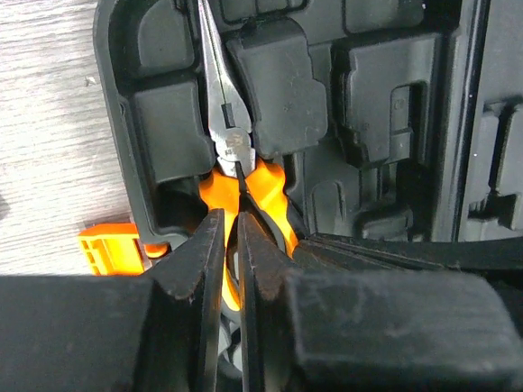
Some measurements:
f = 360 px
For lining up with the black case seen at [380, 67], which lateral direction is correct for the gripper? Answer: right
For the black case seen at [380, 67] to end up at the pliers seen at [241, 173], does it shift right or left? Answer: left
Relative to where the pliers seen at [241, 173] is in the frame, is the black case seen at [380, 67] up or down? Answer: up
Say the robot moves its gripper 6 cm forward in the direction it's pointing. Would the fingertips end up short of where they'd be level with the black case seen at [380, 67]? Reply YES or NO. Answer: NO
